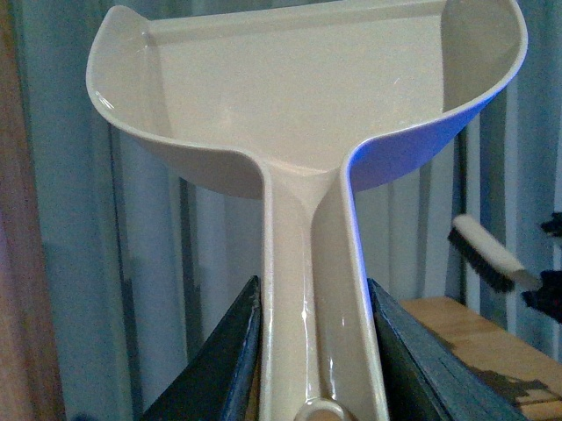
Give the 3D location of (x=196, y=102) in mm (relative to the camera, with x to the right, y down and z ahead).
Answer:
(-53, -71, 220)

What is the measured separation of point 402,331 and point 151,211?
64.9 cm

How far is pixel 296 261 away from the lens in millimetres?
100

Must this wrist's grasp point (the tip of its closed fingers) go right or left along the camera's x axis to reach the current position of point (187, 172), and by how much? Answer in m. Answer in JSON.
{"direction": "left", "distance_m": 0.046}

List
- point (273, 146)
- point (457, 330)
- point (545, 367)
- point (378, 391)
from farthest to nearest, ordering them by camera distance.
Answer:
1. point (457, 330)
2. point (545, 367)
3. point (273, 146)
4. point (378, 391)

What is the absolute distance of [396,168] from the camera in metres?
0.130

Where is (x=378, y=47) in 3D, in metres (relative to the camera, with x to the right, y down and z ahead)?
(0.061, -0.104, 0.217)

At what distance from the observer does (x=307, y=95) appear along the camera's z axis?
212 millimetres

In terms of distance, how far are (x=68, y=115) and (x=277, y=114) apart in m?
0.541

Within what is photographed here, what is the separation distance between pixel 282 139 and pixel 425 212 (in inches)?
26.62

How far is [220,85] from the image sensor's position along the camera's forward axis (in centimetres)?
22.1

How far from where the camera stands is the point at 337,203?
99mm

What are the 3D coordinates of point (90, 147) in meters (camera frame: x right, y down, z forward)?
(-0.339, -0.120, 0.618)

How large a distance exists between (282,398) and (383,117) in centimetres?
17.1

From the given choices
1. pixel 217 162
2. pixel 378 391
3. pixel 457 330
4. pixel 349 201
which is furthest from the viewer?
pixel 457 330

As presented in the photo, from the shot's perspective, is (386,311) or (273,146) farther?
(273,146)

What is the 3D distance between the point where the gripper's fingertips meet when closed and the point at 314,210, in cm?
2.7

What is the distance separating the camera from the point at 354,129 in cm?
20.1

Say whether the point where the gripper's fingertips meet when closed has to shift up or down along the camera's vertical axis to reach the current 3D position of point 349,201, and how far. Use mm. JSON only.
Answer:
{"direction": "up", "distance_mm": 25}

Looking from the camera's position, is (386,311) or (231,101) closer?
(386,311)

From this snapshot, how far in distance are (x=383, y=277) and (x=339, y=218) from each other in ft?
2.513

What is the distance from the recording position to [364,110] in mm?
205

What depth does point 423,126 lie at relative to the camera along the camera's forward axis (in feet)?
0.362

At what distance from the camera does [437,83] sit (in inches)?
8.14

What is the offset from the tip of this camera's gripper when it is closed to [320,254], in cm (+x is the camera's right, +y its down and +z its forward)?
(0.3, -1.0, 0.1)

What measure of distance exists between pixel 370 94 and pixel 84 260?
615 mm

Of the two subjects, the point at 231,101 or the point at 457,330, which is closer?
the point at 231,101
